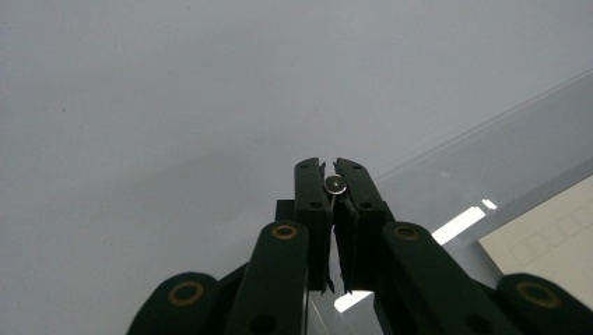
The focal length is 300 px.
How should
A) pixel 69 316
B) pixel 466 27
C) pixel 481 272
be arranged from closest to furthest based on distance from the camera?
1. pixel 69 316
2. pixel 481 272
3. pixel 466 27

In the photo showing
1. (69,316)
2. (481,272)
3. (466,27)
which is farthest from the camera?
(466,27)

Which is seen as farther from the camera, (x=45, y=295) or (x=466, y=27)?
(x=466, y=27)

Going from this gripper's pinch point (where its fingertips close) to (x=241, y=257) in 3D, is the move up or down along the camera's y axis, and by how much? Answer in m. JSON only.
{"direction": "down", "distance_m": 0.033}

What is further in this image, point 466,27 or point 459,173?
point 466,27

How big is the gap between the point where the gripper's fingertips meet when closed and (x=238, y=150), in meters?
0.06

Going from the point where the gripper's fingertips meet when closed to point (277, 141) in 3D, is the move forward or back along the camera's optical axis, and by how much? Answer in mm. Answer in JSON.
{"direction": "forward", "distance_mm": 45}

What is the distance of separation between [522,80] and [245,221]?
0.631 feet

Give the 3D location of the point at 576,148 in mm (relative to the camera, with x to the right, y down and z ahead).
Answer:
(164, -11, 177)

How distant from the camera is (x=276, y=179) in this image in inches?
5.96

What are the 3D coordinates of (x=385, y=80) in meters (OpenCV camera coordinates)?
(0.052, -0.052, 0.180)

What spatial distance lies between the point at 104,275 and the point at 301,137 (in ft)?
0.36

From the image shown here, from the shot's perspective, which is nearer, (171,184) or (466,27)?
(171,184)

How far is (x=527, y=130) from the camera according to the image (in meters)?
0.18

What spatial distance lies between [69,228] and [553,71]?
29.0 centimetres

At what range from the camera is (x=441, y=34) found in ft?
0.65

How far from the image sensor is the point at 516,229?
0.15 meters

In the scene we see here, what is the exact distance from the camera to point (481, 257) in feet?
0.49

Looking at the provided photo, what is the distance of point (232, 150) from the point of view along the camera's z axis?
0.15m

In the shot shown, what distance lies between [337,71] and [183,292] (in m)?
0.15

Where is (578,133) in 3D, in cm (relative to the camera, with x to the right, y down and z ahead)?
(16.9, -2.1, 18.1)

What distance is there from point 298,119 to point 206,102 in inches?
1.98

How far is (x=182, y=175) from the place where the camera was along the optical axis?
14.7 cm

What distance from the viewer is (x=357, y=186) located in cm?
9.0

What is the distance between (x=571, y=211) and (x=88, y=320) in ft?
0.78

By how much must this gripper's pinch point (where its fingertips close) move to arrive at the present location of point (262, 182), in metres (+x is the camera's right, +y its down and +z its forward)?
(-0.027, 0.000, 0.037)

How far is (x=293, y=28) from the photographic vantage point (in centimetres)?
18.7
